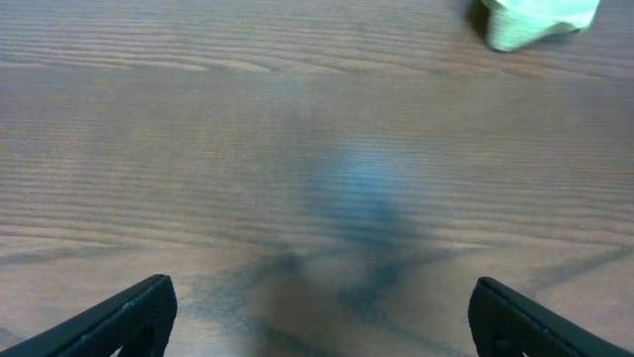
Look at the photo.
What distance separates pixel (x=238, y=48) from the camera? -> About 33.5cm
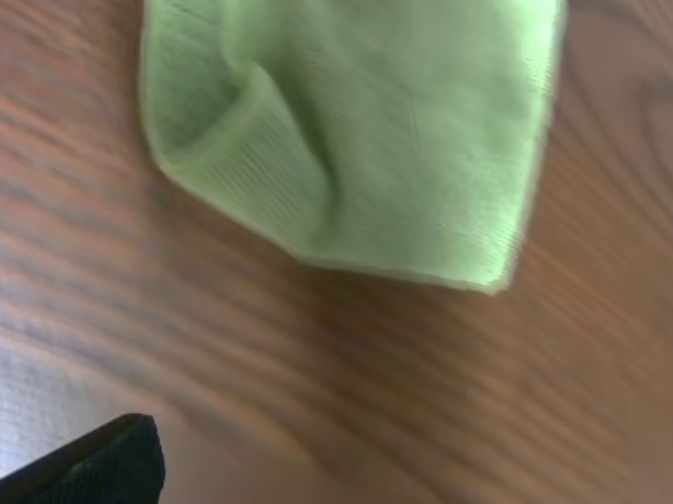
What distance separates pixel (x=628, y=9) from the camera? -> About 29.7cm
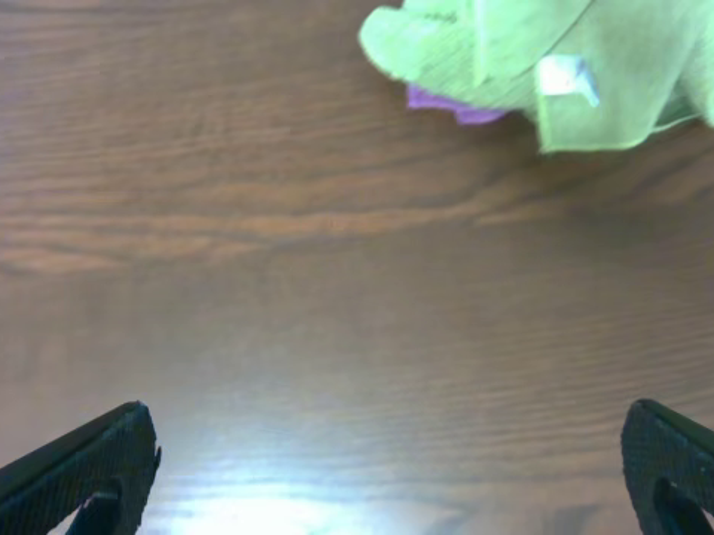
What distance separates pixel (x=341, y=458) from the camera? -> About 30.7cm
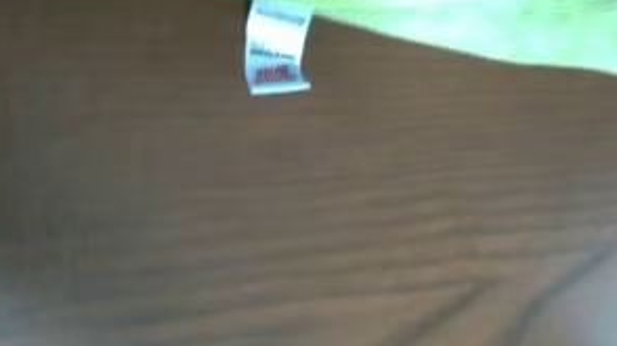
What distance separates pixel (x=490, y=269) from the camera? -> About 29.8cm
